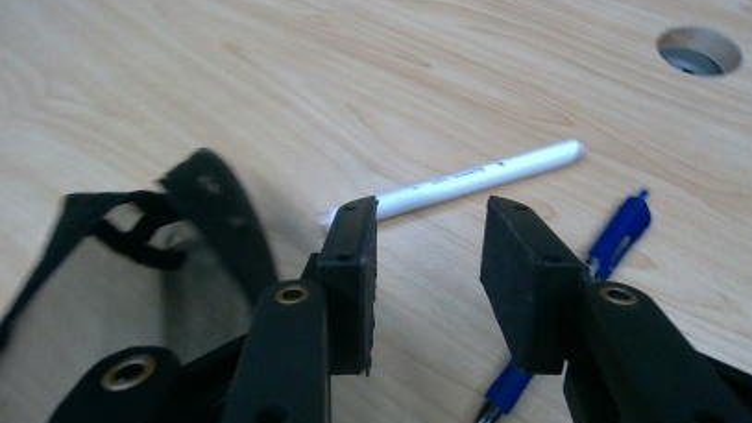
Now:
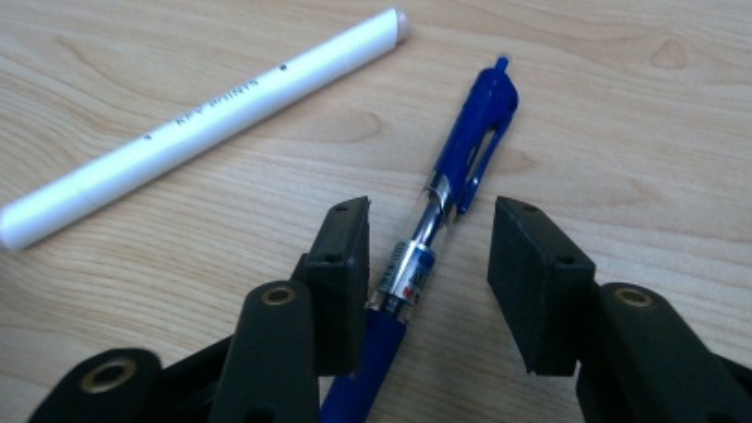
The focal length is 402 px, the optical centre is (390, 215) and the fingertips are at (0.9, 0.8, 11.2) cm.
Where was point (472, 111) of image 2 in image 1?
[619, 222]
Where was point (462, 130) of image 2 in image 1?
[611, 232]
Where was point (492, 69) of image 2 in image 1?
[637, 197]
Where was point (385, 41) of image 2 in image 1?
[566, 160]
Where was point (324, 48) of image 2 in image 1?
[528, 156]
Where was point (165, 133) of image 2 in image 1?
[425, 188]
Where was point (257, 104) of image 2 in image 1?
[480, 182]
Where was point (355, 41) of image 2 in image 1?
[548, 156]
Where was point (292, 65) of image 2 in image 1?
[507, 163]
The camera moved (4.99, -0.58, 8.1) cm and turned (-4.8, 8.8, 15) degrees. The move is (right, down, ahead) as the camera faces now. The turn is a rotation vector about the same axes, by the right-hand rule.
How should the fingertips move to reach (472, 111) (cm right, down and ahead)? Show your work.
Match in image 1: (619, 222)
Lens distortion: small
Corrected for the turn = (619, 222) rotated by (4.8, -8.8, -15) degrees = (536, 141)
Shift in x = 536 - 472 = 64 px
Pixels from centre = 536 - 390 = 146 px
Depth = (focal length * move right - pixels from centre * move ahead) / shift = (402 * 4.99 - 146 * 8.1) / 64 = (2005.98 - 1182.6) / 64 = 823.38 / 64 = 12.9 cm
Right of the camera = (x - centre x) * depth / focal length = (472 - 390) * 12.9 / 402 = 2.6 cm
Down from the camera = (y - centre y) * depth / focal length = (111 - 215) * 12.9 / 402 = -3.3 cm
Offset = (right, down, depth) - fingertips = (2.6, -3.3, 12.9) - (0.9, 0.8, 11.2) = (1.7, -4.1, 1.7) cm
Would closing now pinch that exact spot? no
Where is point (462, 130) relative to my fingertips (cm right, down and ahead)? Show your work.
Match in image 1: (611, 232)
Lens distortion: small
Corrected for the turn = (611, 232) rotated by (4.8, -8.8, -15) degrees = (531, 152)
Shift in x = 531 - 462 = 69 px
Pixels from centre = 531 - 390 = 141 px
Depth = (focal length * move right - pixels from centre * move ahead) / shift = (402 * 4.99 - 141 * 8.1) / 69 = (2005.98 - 1142.1) / 69 = 863.88 / 69 = 12.5 cm
Right of the camera = (x - centre x) * depth / focal length = (462 - 390) * 12.5 / 402 = 2.2 cm
Down from the camera = (y - centre y) * depth / focal length = (130 - 215) * 12.5 / 402 = -2.6 cm
Offset = (right, down, depth) - fingertips = (2.2, -2.6, 12.5) - (0.9, 0.8, 11.2) = (1.3, -3.4, 1.3) cm
Would closing now pinch that exact spot? no
